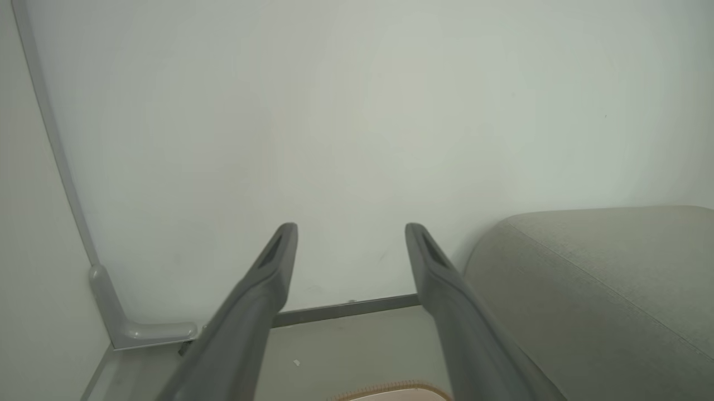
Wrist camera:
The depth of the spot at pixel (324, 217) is 61 centimeters.
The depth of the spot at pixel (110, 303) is 49 centimeters.
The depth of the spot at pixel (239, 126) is 49 centimeters.
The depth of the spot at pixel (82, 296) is 44 centimeters.
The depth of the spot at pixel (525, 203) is 75 centimeters.
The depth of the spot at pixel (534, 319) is 55 centimeters.
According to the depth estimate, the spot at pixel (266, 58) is 45 centimeters from the camera.
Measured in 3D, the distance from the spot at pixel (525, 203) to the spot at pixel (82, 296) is 99 centimeters.
